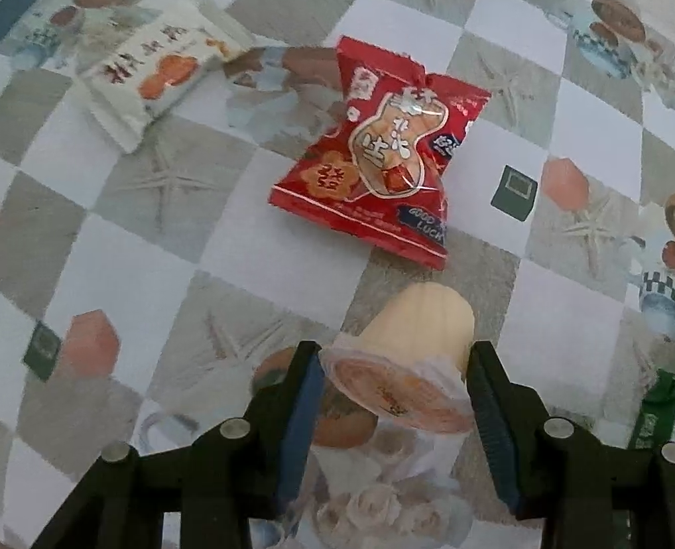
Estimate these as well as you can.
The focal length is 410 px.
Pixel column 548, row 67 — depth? 19.7 cm.
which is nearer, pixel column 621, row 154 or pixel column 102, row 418 Pixel column 102, row 418.
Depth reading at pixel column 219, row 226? 17.1 cm.
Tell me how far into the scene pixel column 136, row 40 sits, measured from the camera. 16.8 cm.
